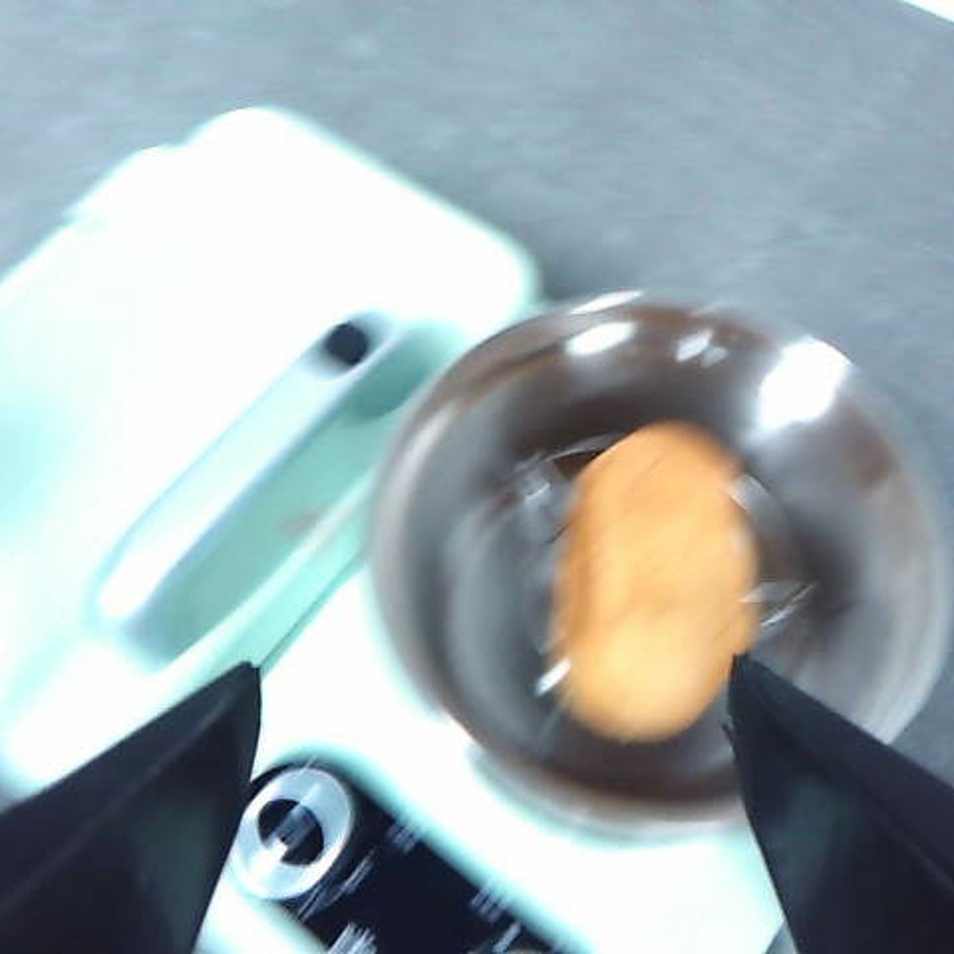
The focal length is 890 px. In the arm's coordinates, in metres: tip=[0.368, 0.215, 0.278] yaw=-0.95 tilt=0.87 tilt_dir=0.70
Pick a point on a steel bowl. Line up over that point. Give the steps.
Steel bowl: at (847, 517)
Spot straight below the gripper: (529, 805)
Gap right in the picture ≈ 0.094 m
Gap up in the picture ≈ 0.083 m
Picture right, in the arm's axes = (cos(yaw), sin(yaw)) = (cos(-0.95), sin(-0.95)) = (0.582, -0.813)
Picture up, in the arm's axes = (-sin(yaw), cos(yaw)) = (0.813, 0.582)
Move = gap right × picture right + gap up × picture up = 0.094 × (0.582, -0.813) + 0.083 × (0.813, 0.582) = (0.122, -0.028) m
Goal = tip + move = (0.368, 0.215) + (0.122, -0.028) = (0.490, 0.187) m
Length of the move = √(0.122² + (-0.028)²) = 0.125 m
Lined up before the move (within 0.02 m)? 0.125 ≥ 0.02, so no
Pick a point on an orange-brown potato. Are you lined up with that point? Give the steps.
Orange-brown potato: at (658, 567)
Spot straight below the gripper: (529, 805)
Gap right in the picture ≈ 0.036 m
Gap up in the picture ≈ 0.062 m
Picture right, in the arm's axes = (cos(yaw), sin(yaw)) = (cos(-0.95), sin(-0.95)) = (0.582, -0.813)
Picture up, in the arm's axes = (-sin(yaw), cos(yaw)) = (0.813, 0.582)
Move = gap right × picture right + gap up × picture up = 0.036 × (0.582, -0.813) + 0.062 × (0.813, 0.582) = (0.071, 0.007) m
Goal = tip + move = (0.368, 0.215) + (0.071, 0.007) = (0.439, 0.222) m
Length of the move = √(0.071² + 0.007²) = 0.071 m
Lined up (within 0.02 m)? 0.071 ≥ 0.02, so no
